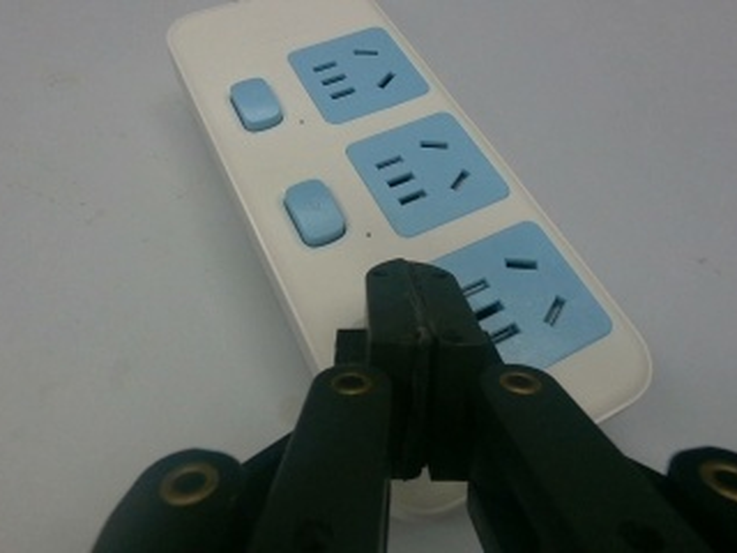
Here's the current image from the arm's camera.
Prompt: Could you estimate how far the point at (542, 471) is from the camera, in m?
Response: 0.055 m

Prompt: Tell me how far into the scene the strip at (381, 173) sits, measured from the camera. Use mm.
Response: 134 mm

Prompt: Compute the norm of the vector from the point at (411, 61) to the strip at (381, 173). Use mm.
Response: 46 mm

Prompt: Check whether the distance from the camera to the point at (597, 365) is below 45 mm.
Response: Nope

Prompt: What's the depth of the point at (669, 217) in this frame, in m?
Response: 0.168 m

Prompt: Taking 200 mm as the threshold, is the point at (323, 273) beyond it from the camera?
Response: Nope

